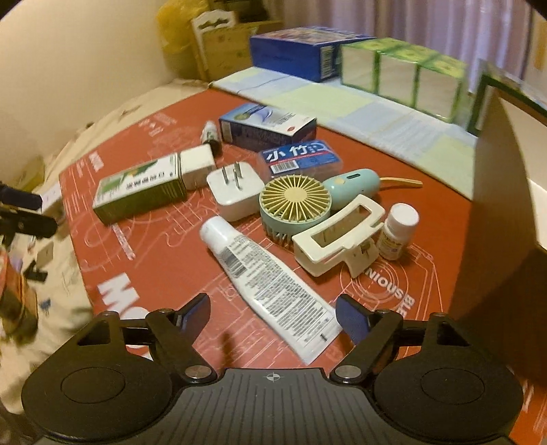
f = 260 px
Q1. If a scanner bar swept this photo starting at its right side, which would it pass over sooner, the small white-capped bottle at (x=403, y=218) or the white cube socket at (x=236, y=186)?
A1. the small white-capped bottle

Q2. After swapping the small white-capped bottle at (x=403, y=218) with the white cube socket at (x=236, y=186), is the small white-capped bottle at (x=403, y=218) on the left or right side of the white cube socket at (x=236, y=186), as seen by the camera?
A2. left

